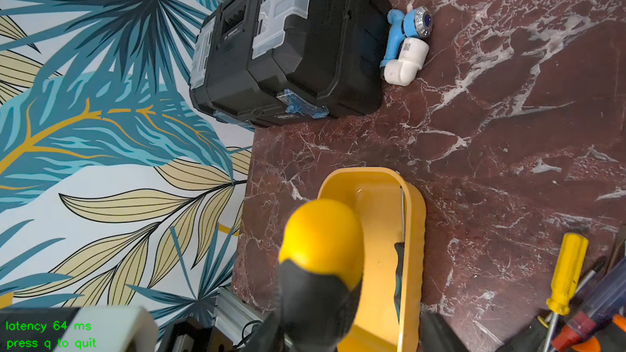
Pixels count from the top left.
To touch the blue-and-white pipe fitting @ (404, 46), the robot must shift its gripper 71 millimeters right, 69 millimeters up and 354 millimeters forward.
